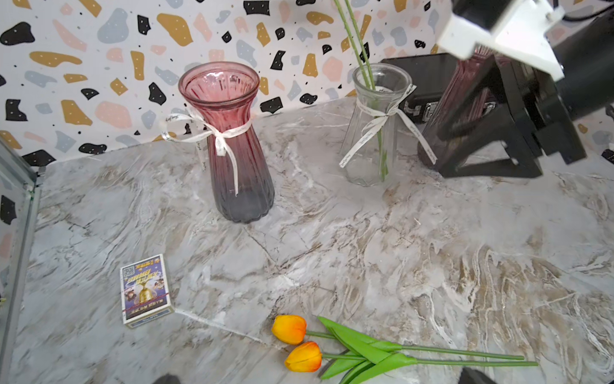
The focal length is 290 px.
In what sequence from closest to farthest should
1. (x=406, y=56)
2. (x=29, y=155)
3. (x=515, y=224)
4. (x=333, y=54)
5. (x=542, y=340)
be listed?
(x=542, y=340) < (x=515, y=224) < (x=29, y=155) < (x=333, y=54) < (x=406, y=56)

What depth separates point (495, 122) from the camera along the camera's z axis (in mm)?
224

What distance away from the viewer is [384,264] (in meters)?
0.44

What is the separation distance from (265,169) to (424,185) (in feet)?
1.01

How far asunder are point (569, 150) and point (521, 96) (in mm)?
52

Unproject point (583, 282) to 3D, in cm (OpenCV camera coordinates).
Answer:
(43.6, 13.2, 41.9)

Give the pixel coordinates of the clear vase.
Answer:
[377, 130]

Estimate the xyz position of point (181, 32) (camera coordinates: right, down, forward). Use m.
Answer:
(-0.227, -0.268, 0.570)

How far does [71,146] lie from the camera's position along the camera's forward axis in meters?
0.60

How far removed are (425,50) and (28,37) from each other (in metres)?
0.85

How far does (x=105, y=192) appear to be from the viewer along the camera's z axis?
552 mm

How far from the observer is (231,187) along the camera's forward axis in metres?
0.45

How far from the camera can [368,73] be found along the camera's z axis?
1.587 ft

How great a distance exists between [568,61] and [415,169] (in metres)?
0.39

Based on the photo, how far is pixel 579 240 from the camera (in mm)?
471

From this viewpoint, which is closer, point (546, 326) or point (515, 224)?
point (546, 326)

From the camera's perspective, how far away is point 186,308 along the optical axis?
0.40 metres

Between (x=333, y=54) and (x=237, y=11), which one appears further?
(x=333, y=54)
